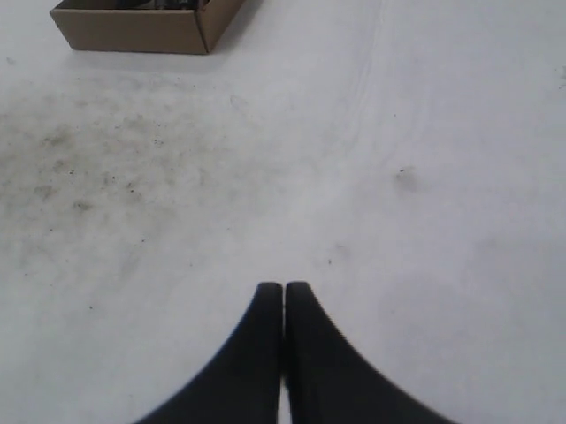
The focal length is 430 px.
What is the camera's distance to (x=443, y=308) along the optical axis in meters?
0.212

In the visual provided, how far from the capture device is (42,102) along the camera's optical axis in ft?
1.230

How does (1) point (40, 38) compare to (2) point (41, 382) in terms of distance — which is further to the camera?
(1) point (40, 38)

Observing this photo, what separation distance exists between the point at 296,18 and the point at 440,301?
0.302 meters

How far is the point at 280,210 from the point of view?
264 millimetres

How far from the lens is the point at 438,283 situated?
0.220m

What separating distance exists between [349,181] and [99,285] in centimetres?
15.9

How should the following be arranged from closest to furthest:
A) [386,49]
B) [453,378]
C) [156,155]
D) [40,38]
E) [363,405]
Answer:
[363,405] < [453,378] < [156,155] < [386,49] < [40,38]

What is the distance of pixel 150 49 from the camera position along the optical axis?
40.6cm

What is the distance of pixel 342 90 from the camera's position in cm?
33.2

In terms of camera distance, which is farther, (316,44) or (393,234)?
(316,44)

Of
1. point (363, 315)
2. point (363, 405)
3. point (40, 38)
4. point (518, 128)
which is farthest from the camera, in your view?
point (40, 38)

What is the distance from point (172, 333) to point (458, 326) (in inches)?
5.53

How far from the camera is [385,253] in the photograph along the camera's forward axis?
0.236 meters

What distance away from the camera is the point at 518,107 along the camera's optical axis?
295 mm

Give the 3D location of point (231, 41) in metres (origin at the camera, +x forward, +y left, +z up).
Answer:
(0.402, 0.049, 0.140)

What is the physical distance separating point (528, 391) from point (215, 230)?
174 millimetres

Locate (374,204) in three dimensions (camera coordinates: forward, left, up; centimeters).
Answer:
(25.8, -5.4, -0.7)

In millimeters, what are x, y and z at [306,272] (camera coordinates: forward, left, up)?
(235, -12, -43)

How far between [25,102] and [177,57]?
0.444 ft

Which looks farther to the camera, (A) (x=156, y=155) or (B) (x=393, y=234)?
(A) (x=156, y=155)

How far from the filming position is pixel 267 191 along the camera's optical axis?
277 millimetres

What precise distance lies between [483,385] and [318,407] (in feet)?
0.514
